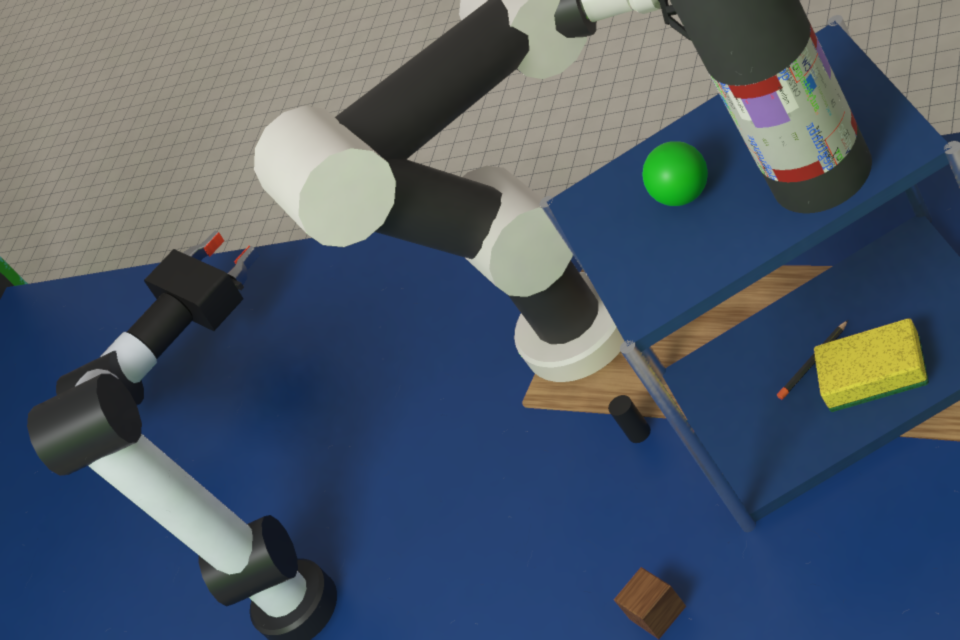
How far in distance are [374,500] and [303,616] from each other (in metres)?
0.17

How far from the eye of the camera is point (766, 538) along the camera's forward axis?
1619mm

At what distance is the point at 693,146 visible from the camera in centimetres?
156.6

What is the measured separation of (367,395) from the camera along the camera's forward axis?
200.9 cm

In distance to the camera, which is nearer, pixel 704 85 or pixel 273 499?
pixel 273 499

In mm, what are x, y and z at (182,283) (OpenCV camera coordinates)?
(-360, -44, 2082)

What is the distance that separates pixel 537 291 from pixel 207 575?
1.455 ft

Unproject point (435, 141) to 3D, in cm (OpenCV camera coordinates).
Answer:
(-8.9, -35.8, 345.3)

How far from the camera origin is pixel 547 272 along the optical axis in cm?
176.5

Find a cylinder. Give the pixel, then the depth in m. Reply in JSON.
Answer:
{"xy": [629, 419], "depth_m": 1.741}

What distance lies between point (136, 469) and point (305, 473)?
1.289 feet

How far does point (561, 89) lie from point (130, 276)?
1228 mm

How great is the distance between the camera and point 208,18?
13.797 feet

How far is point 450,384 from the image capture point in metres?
1.95

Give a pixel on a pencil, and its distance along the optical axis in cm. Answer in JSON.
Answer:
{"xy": [808, 364], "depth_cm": 169.7}

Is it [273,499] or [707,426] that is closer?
[707,426]

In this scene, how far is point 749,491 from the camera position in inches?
64.69

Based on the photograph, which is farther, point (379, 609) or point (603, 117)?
point (603, 117)

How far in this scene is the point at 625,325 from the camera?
57.69 inches
